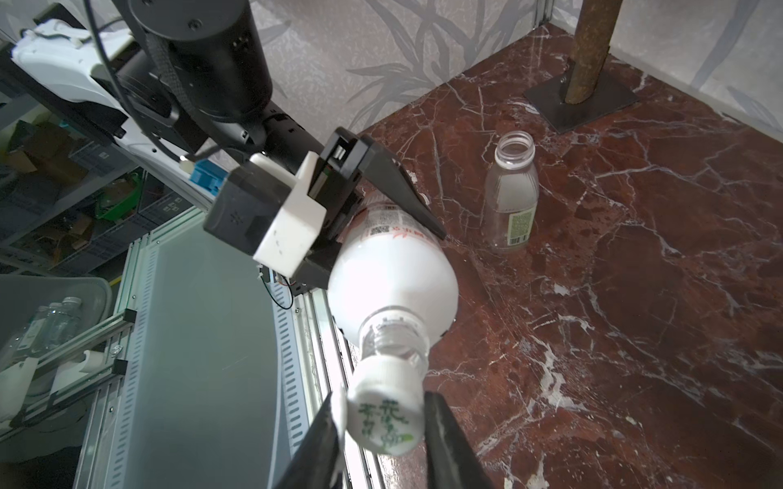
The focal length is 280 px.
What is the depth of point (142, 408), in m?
0.553
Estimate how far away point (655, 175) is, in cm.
43.1
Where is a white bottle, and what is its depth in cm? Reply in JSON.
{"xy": [392, 292], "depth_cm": 13.6}
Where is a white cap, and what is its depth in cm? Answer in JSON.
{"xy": [384, 391], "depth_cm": 8.3}
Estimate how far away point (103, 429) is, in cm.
56.3
